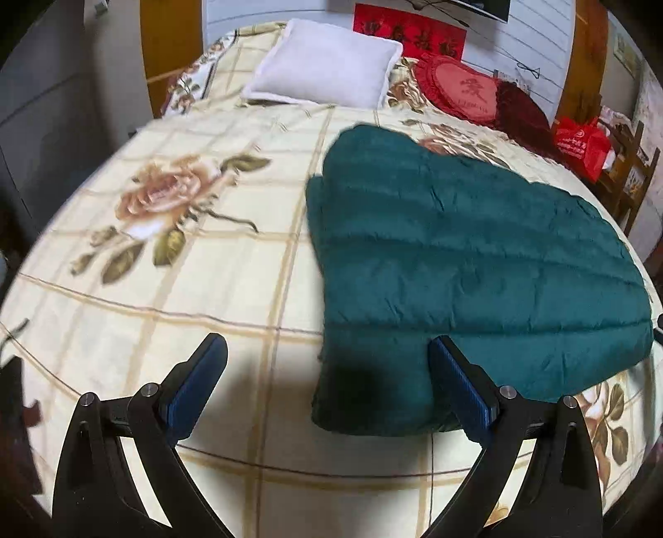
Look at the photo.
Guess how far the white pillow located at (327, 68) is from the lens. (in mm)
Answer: around 540 millimetres
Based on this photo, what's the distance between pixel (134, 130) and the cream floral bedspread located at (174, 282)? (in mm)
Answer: around 1456 millimetres
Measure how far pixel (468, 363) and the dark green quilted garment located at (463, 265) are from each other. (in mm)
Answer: around 69 millimetres
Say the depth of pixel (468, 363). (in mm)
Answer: around 84 millimetres
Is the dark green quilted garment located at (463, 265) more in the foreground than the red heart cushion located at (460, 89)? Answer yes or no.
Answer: yes
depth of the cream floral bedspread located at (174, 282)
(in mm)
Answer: around 199 millimetres
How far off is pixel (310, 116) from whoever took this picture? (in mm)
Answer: around 486 millimetres
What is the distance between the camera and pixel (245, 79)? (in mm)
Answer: around 610 millimetres
